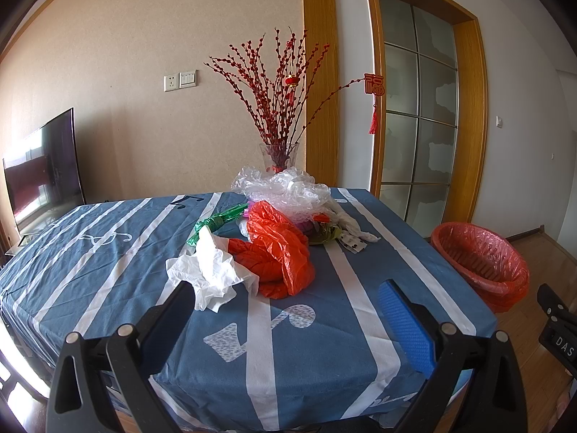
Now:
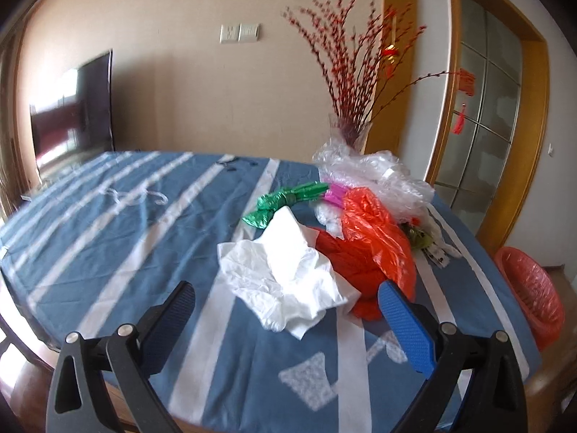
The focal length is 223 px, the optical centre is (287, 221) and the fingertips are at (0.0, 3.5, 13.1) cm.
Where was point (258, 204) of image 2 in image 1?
[195, 229]
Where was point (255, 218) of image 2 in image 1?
[194, 240]
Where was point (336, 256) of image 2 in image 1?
[243, 255]
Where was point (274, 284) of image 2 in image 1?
[204, 282]
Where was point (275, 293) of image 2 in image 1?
[204, 287]
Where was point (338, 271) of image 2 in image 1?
[243, 264]
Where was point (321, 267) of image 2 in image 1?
[226, 261]
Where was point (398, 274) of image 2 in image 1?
[284, 257]
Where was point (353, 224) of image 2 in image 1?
[253, 229]
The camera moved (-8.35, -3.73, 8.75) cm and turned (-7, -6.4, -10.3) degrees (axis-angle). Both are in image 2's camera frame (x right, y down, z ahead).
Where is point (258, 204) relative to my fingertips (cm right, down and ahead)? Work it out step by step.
In image 1: (195, 229)
Lens distortion: too large to triangulate
Depth by eye ≈ 33.2 cm
Right of the camera ≈ -4.3 cm
Down from the camera ≈ -2.7 cm
From the fingertips = (right, down, depth) - fingertips = (-4.3, -2.7, 33.2) - (0.0, 3.5, 13.1) = (-4.3, -6.2, 20.1) cm
Would the fingertips close on that exact spot? no
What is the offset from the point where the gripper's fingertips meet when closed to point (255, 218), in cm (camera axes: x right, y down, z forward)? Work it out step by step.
In image 1: (194, 240)
Lens distortion: too large to triangulate
Depth by eye ≈ 32.7 cm
Right of the camera = (x - centre x) · depth / focal length = (255 - 287) · 32.7 / 223 = -4.7 cm
Down from the camera = (y - centre y) · depth / focal length = (218 - 221) · 32.7 / 223 = -0.4 cm
From the fingertips = (right, down, depth) - fingertips = (-4.7, -0.4, 32.7) - (0.0, 3.5, 13.1) = (-4.7, -3.9, 19.6) cm
Would the fingertips close on that exact spot? no
